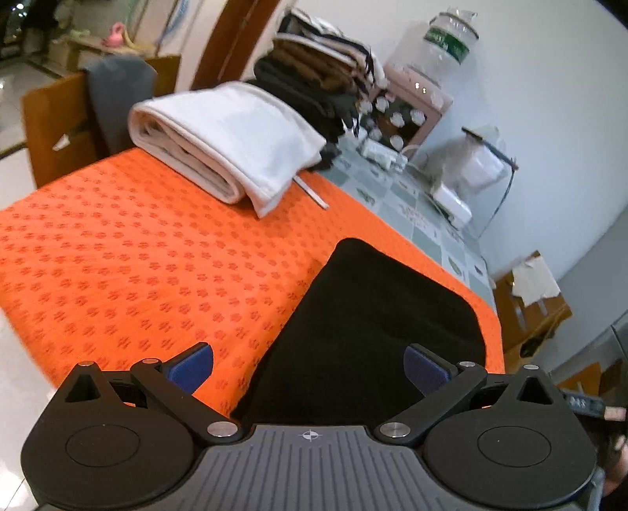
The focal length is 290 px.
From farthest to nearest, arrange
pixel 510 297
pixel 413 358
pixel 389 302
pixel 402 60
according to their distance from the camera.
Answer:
pixel 510 297, pixel 402 60, pixel 389 302, pixel 413 358

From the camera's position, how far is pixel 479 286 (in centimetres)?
68.7

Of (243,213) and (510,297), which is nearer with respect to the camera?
(243,213)

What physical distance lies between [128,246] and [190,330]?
0.402 feet

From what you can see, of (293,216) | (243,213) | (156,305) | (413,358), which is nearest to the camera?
(413,358)

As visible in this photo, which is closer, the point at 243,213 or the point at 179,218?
the point at 179,218

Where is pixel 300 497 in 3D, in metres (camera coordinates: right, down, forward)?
(-0.001, 0.038, 0.040)

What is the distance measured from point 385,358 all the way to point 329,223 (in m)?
0.292

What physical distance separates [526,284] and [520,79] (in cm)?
91.0

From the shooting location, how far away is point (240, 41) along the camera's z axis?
2659mm

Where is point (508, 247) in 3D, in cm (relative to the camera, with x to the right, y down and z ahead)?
(97.7, -12.8, 120.8)

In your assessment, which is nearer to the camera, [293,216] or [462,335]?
[462,335]

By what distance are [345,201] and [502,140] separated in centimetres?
84.7

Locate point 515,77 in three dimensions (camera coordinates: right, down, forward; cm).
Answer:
(84.8, -80.5, 78.2)

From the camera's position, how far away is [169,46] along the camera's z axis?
1.900m

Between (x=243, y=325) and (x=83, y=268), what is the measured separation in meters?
0.180

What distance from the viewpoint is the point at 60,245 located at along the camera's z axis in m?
0.230

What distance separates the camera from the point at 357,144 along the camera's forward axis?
859 millimetres

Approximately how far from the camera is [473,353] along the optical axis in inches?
12.28

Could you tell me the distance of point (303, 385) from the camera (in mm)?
227

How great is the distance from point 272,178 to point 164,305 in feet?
0.811

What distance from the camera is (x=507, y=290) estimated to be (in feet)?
3.823

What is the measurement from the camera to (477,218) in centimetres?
119.9
